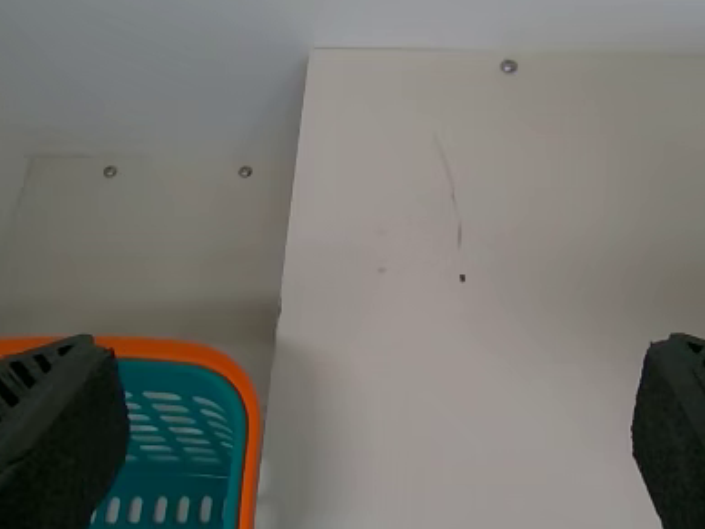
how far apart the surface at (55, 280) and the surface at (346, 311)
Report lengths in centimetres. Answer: About 33.9 cm apart.
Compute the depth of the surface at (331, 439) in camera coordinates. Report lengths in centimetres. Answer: Depth: 45.4 cm.
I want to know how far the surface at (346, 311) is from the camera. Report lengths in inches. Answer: The camera is 19.6 in from the surface at (346, 311).
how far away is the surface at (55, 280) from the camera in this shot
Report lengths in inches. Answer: About 27.4 in.
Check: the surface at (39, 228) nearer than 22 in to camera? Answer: No
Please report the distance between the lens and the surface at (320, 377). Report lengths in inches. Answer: Estimated at 18.7 in.
